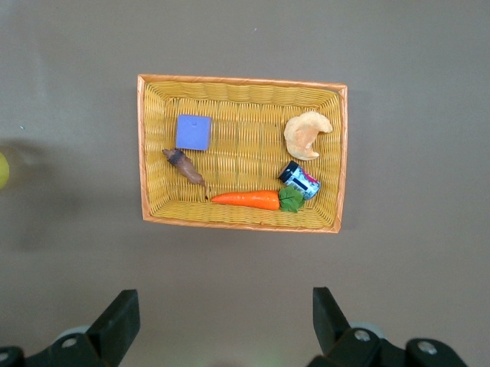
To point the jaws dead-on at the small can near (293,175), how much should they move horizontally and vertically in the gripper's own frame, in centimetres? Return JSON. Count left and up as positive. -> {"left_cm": -10.7, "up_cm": 2.9}
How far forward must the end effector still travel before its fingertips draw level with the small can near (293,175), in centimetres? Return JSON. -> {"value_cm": 42.7}
